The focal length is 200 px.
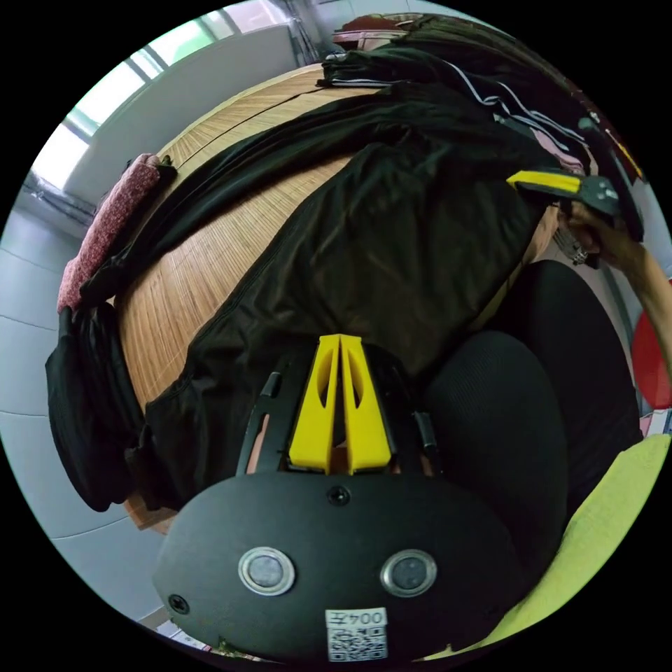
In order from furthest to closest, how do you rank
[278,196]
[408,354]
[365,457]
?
[278,196] > [408,354] > [365,457]

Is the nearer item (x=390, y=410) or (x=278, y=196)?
(x=390, y=410)

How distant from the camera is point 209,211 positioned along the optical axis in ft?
0.813

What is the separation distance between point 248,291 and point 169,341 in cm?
16.4

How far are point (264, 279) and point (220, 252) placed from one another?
0.109m

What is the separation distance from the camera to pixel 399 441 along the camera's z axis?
0.215 feet

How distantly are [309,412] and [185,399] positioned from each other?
0.230 metres

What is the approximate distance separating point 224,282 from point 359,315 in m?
0.179

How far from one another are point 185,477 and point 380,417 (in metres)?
0.304

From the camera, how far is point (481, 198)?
0.165m

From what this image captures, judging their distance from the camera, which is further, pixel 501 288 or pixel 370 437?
pixel 501 288

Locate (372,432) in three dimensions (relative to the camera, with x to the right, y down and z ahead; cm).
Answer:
(1.3, 3.4, 7.0)

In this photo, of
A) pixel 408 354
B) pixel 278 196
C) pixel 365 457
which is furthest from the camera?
pixel 278 196

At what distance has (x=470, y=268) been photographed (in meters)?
0.169

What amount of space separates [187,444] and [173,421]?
38mm

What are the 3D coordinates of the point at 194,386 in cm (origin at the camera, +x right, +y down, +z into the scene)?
(-18.0, 5.4, 20.4)

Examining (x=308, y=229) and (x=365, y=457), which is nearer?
(x=365, y=457)

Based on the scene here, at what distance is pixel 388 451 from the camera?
6.3 centimetres

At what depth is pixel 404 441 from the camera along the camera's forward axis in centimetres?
6.6

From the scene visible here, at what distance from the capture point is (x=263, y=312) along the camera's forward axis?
194 millimetres

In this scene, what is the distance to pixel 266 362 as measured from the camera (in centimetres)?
19.4

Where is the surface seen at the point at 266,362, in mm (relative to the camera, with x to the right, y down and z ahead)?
(-74, 20, 194)

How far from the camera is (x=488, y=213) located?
0.164m
